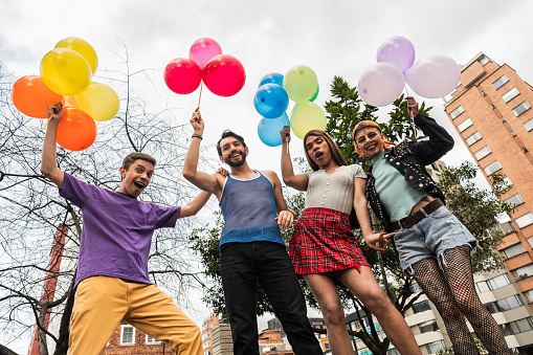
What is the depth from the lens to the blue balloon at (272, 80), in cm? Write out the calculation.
Edge pixels: (260, 80), (283, 78)
True span across the line of sight ~ 26.4 cm
Span in pixels = sqrt((283 - 260)**2 + (80 - 78)**2) = 23 px
Focal length ~ 320 px
Distance = focal length * true span / span in pixels = 320 * 26.4 / 23 = 367.3 cm
